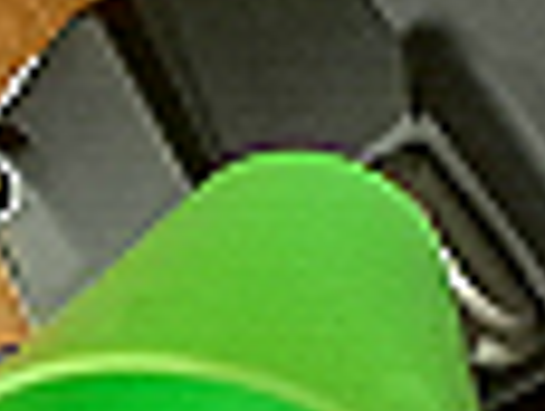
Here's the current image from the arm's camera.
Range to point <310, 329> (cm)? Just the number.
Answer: 11.3
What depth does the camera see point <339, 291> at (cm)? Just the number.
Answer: 12.6
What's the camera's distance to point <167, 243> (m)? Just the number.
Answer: 0.143
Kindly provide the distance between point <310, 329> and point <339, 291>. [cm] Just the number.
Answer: 1.5
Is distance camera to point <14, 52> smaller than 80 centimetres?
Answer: No.
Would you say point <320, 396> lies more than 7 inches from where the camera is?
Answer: No.
